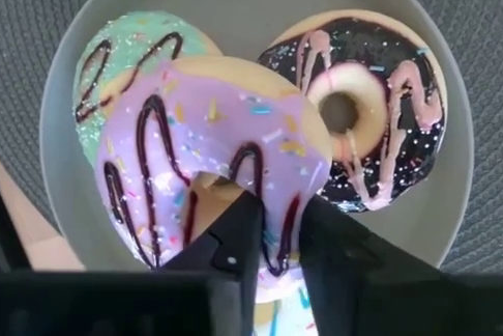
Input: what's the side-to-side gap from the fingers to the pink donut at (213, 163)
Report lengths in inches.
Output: It's 0.8 in to the left.
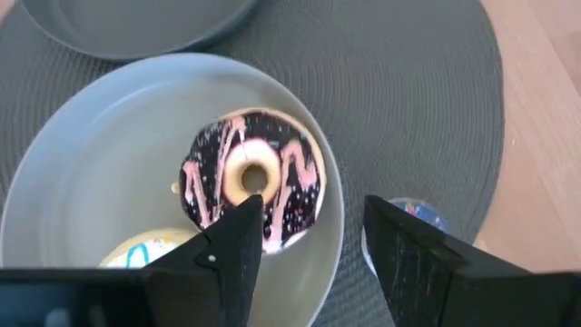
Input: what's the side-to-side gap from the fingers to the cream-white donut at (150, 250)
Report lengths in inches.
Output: It's 3.2 in to the left.
